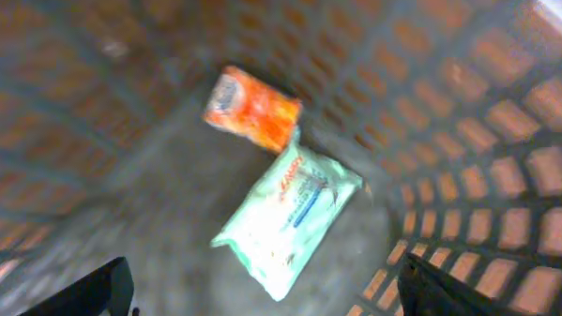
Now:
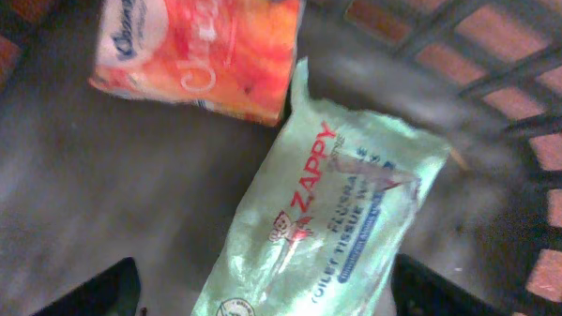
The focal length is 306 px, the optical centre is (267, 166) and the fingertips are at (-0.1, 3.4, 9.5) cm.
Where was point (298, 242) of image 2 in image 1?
[278, 203]
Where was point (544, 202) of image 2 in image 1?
[403, 219]
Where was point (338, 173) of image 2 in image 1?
[301, 176]
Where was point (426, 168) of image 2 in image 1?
[345, 188]
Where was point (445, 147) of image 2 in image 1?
[357, 180]
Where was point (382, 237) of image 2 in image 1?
[317, 213]
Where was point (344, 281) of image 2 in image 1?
[295, 227]
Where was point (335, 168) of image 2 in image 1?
[300, 173]
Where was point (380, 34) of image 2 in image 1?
[336, 124]
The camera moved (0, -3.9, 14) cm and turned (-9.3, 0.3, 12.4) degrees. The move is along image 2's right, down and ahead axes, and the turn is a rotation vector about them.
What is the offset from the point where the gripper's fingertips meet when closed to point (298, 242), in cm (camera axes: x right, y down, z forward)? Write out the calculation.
Match in image 1: (278, 203)
Lens distortion: small
With the camera's turn undone = (278, 203) rotated by (9.3, -0.3, -12.4) degrees = (279, 150)
Parallax in y = 150 - 242 = -92 px
Pixels from centre = 150 - 166 = -16 px
Depth = (focal length × move down - pixels from centre × move ahead) / parallax = (306 × (-3.9) - (-16) × 14) / (-92) = (-1193.4 - (-224)) / (-92) = -969.4 / (-92) = 10.5 cm
Right of the camera = (x - centre x) × depth / focal length = (298 - 267) × 10.5 / 306 = 1.1 cm
Down from the camera = (y - centre y) × depth / focal length = (242 - 166) × 10.5 / 306 = 2.6 cm
From the fingertips = (right, down, depth) - fingertips = (1.1, 2.6, 10.5) - (-0.1, 3.4, 9.5) = (1.2, -0.8, 1.0) cm
Between the fingers? maybe
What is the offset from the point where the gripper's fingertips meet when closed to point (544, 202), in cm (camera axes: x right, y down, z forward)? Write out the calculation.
Match in image 1: (403, 219)
Lens distortion: small
With the camera's turn undone = (403, 219) rotated by (9.3, -0.3, -12.4) degrees = (403, 139)
Parallax in x = 403 - 544 = -141 px
Pixels from centre = 403 - 267 = 136 px
Depth = (focal length × move right - pixels from centre × move ahead) / parallax = (306 × 0 - 136 × 14) / (-141) = (0 - 1904) / (-141) = -1904 / (-141) = 13.5 cm
Right of the camera ≈ 12.4 cm
Down from the camera ≈ 1.6 cm
From the fingertips = (right, down, depth) - fingertips = (12.4, 1.6, 13.5) - (-0.1, 3.4, 9.5) = (12.5, -1.8, 4.0) cm
Between the fingers? no
